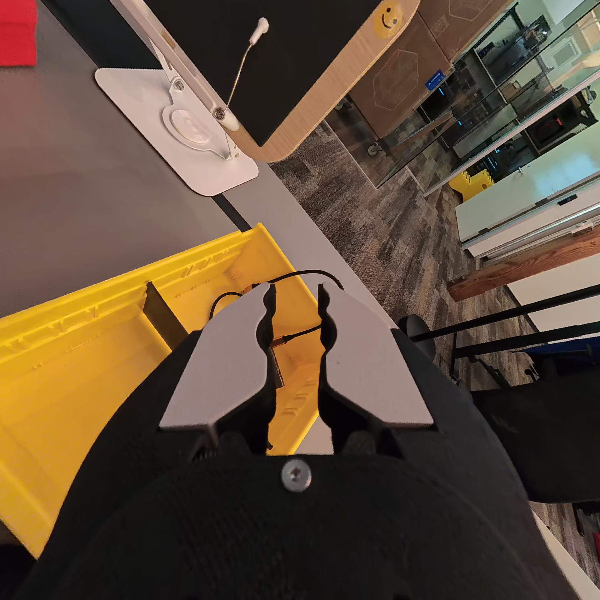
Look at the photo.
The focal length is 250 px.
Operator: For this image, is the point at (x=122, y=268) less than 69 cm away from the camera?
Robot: Yes.
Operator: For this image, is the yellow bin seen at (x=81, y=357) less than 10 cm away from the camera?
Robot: No.
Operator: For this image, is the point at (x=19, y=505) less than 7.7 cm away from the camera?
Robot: No.
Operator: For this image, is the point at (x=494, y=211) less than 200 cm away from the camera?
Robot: No.
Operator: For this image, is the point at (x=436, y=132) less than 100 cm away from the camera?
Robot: No.
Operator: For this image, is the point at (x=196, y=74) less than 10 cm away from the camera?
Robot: No.
